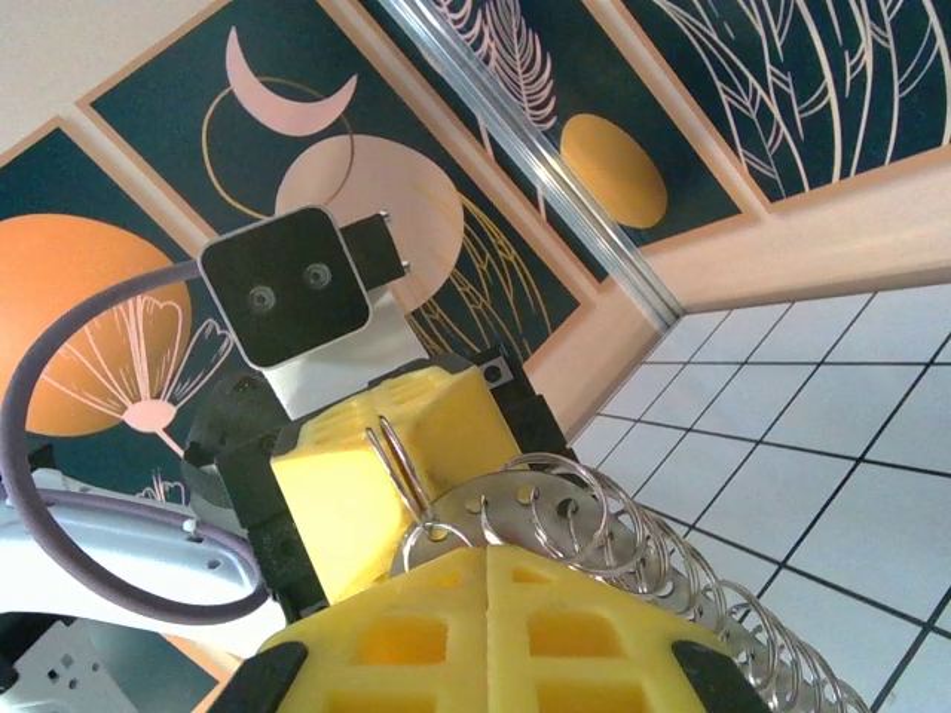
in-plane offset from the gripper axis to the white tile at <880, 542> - 0.255 m right / 0.195 m down
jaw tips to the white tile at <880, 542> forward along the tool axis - 0.213 m
